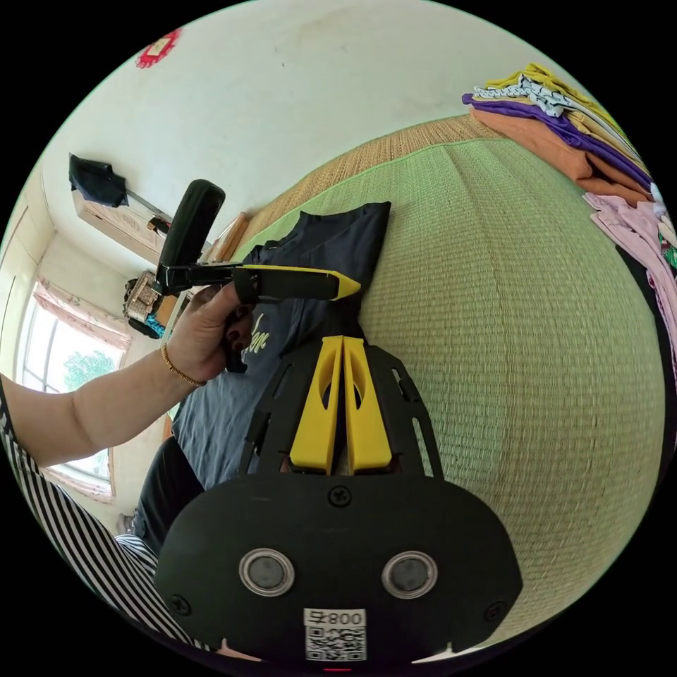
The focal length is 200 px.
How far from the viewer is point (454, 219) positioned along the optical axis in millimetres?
216

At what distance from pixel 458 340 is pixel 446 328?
18 millimetres

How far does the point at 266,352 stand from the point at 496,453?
35.6 cm

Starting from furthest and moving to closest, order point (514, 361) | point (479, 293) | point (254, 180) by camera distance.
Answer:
point (254, 180), point (479, 293), point (514, 361)

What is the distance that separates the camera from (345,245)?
31.4cm

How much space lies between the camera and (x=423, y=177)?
0.920ft

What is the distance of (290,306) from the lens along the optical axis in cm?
35.0

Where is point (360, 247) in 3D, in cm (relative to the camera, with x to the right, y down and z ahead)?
(2.9, -14.8, 28.4)

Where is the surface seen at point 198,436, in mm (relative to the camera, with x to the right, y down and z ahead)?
(-372, 241, 403)

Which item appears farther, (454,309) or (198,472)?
(198,472)

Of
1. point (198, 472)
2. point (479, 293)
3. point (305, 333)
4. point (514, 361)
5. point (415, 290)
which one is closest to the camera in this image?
point (514, 361)

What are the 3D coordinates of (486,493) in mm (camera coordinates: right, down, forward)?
(115, 120, 104)

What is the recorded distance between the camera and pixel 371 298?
0.837ft

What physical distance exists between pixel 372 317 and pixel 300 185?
81.1 cm

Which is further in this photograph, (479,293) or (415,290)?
(415,290)

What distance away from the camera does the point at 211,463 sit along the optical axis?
32.2cm

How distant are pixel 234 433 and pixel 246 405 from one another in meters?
0.062

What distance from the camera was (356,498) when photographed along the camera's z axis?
0.044 metres

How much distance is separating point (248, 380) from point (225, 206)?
118.0cm

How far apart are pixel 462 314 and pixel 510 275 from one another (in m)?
0.073

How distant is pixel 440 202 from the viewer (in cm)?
23.8

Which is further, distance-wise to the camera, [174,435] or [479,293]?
[174,435]

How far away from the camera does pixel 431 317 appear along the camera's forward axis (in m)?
0.197
